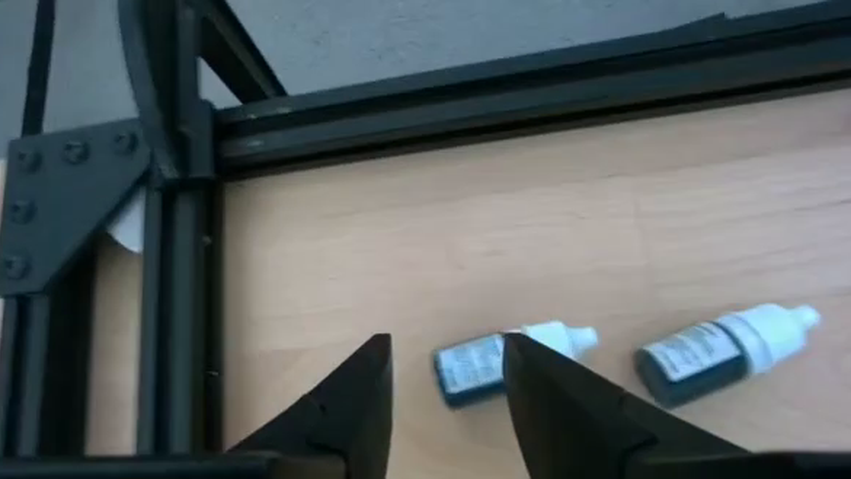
the white cap at x=768, y=326 horizontal side vs hand = Right.
the white cap at x=768, y=326 offset from fingertips along pointing direction = 0.8 in.
